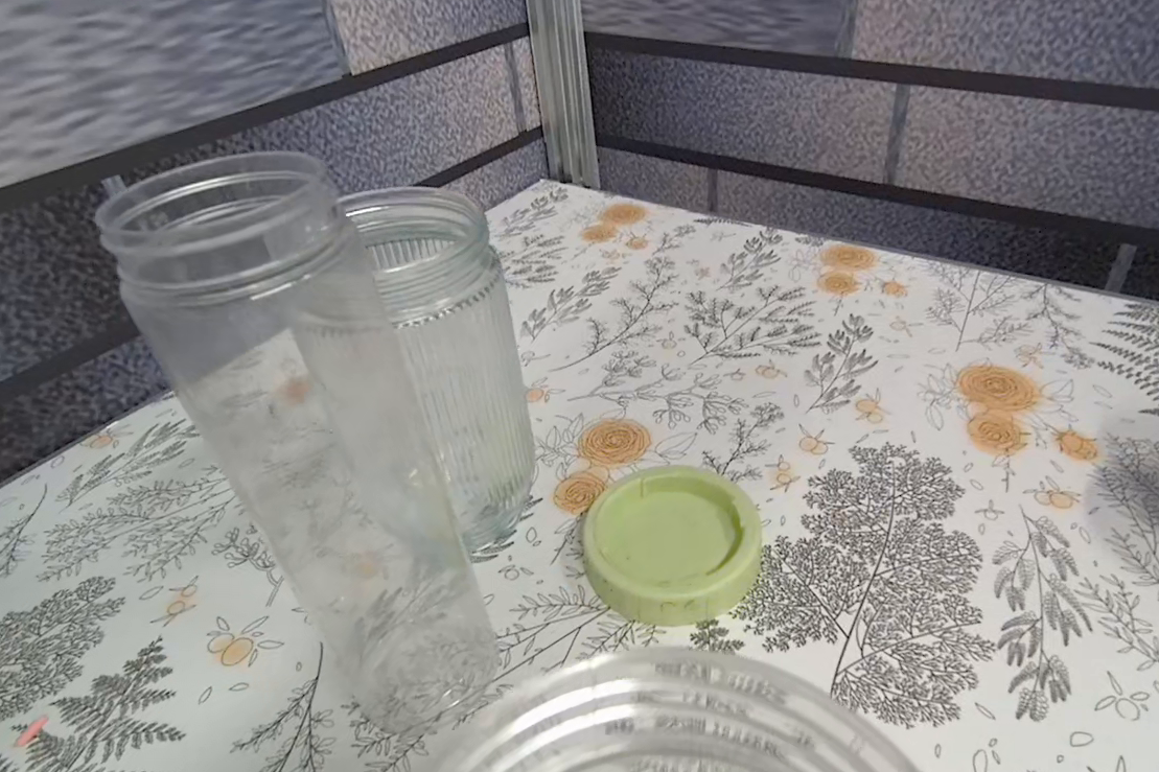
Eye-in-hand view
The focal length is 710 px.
Would shifting the jar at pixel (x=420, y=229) a little to the right in the picture bring it closer to the pale green lid there?
Answer: Yes
Counting sideways only, which of the pale green lid or the jar sits farther from the left side of the frame?
Answer: The pale green lid
Rotating the picture 90 degrees counterclockwise, which would sit farther right, the pale green lid or the jar?
Answer: The pale green lid
Viewed upside down, would the pale green lid look lower in the photo than the jar?
Answer: No
